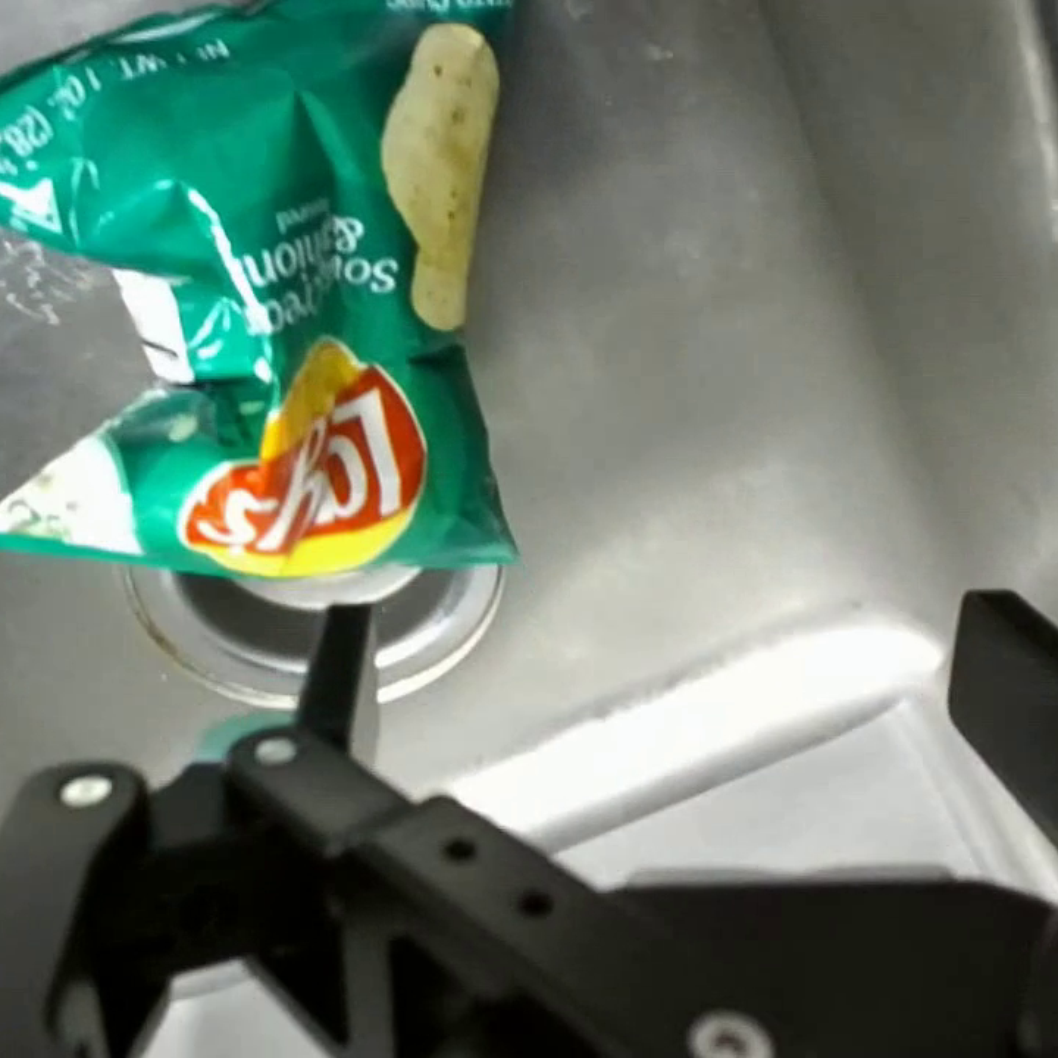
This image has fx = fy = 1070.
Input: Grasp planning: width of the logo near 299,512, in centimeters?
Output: Approximately 5.0 cm
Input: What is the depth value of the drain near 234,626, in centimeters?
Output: Approximately 35.5 cm
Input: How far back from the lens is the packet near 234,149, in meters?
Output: Approximately 0.181 m
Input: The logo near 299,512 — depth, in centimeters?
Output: Approximately 21.9 cm
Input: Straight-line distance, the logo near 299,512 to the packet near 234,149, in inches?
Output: Approximately 2.8 in
